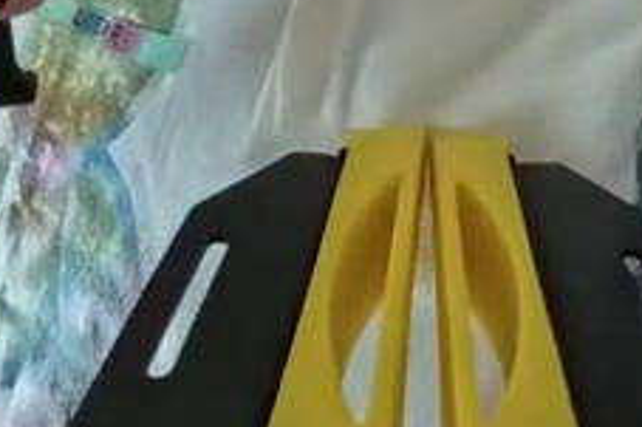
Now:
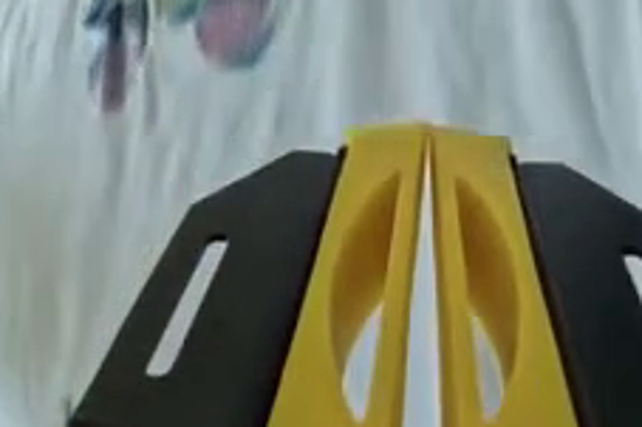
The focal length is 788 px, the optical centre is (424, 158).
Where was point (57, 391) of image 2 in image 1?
out of view
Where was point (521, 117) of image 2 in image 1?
out of view
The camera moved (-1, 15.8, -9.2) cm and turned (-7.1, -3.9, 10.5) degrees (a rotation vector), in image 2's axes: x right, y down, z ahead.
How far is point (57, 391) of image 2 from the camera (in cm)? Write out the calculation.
Match in image 1: out of view, so can't triangulate
Depth by eye ≈ 43.3 cm
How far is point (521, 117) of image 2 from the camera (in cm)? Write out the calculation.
Match in image 1: out of view, so can't triangulate
Depth by eye ≈ 28.5 cm
